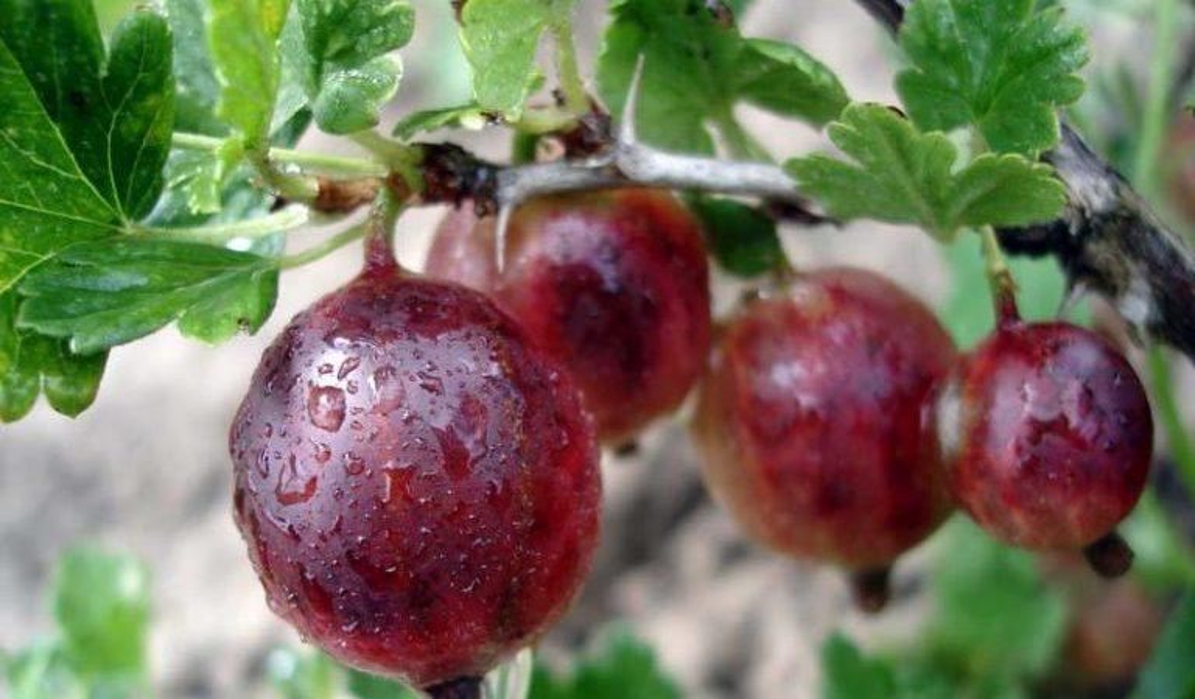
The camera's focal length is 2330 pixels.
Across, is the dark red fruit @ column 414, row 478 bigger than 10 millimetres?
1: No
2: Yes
2
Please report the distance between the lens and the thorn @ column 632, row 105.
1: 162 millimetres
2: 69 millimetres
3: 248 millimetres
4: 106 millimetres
1
